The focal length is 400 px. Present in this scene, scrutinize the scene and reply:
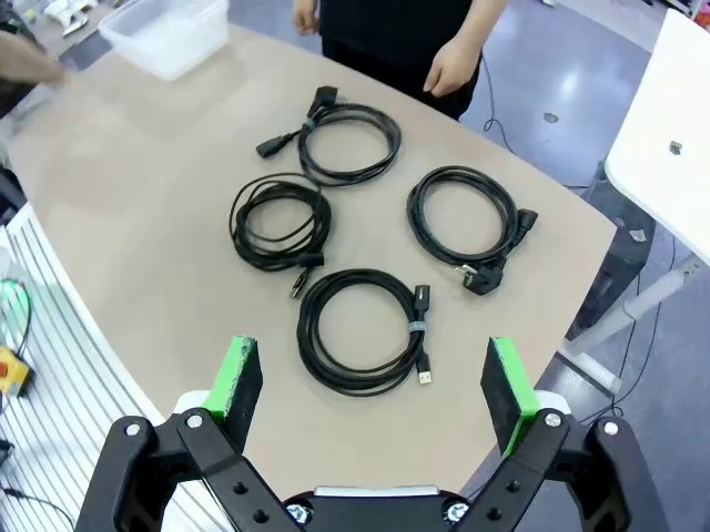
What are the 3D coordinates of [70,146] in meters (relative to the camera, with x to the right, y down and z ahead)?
(-0.597, -0.267, 0.654)

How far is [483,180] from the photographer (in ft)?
1.76

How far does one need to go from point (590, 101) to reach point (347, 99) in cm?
192.4

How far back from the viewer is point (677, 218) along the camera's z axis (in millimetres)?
519

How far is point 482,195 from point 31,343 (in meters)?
0.91

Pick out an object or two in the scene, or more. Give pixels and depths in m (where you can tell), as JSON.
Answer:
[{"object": "table", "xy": [133, 165], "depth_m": 0.609}, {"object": "cables", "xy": [418, 333]}]

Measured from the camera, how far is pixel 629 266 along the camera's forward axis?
3.301ft

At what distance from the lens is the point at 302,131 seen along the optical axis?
59.0cm

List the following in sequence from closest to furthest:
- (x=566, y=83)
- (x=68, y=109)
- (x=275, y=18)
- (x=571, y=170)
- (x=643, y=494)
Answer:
(x=643, y=494) < (x=68, y=109) < (x=571, y=170) < (x=566, y=83) < (x=275, y=18)

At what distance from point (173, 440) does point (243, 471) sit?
0.03 metres

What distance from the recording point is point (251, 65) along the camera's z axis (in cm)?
69.8

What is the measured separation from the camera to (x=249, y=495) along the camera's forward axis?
0.07 m

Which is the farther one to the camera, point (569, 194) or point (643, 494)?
point (569, 194)

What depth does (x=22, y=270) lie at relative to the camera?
71.3cm

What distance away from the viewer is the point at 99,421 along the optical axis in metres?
0.57

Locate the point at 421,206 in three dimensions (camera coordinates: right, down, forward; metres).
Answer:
(0.084, -0.089, 0.515)

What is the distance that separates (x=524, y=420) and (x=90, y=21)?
2033mm

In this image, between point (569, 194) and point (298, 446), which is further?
point (569, 194)
